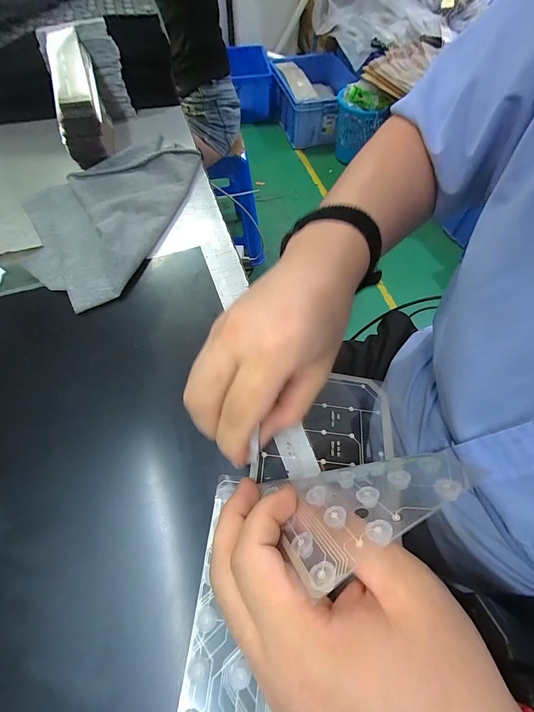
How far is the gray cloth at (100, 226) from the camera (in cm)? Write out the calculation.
Endpoints: (161, 137), (45, 287)
Real size ≈ 18.2 cm
Size in the image = √((161 - 45)² + (287 - 137)²) = 190 px
Focal length ≈ 310 px
Distance = focal length × real size / size in the image = 310 × 18.2 / 190 = 29.7 cm
